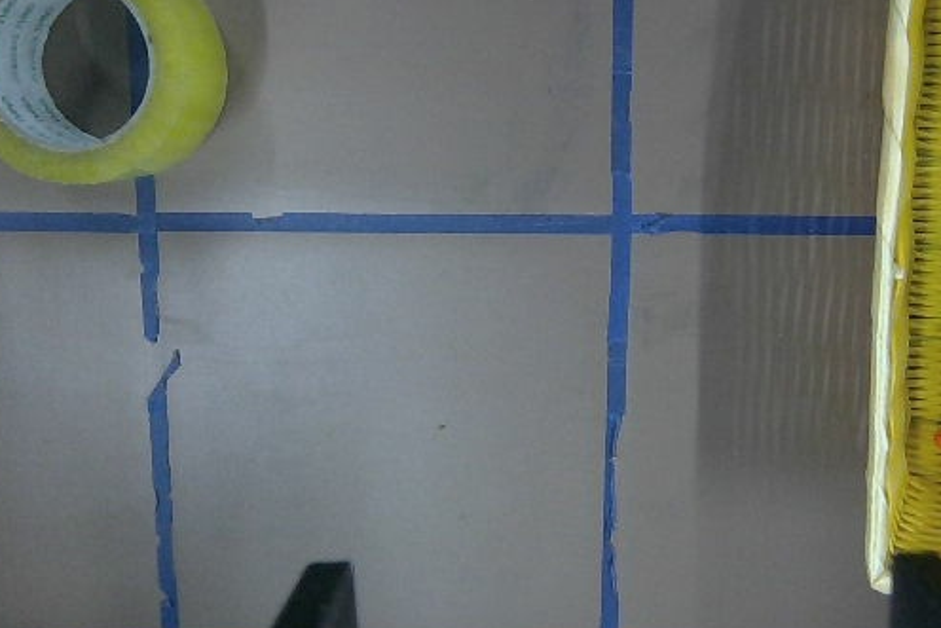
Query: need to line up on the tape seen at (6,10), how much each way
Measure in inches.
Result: 10.5 inches to the left and 5.9 inches up
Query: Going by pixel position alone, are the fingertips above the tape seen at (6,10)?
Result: no
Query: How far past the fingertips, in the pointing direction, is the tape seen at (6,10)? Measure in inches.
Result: 10.2 inches
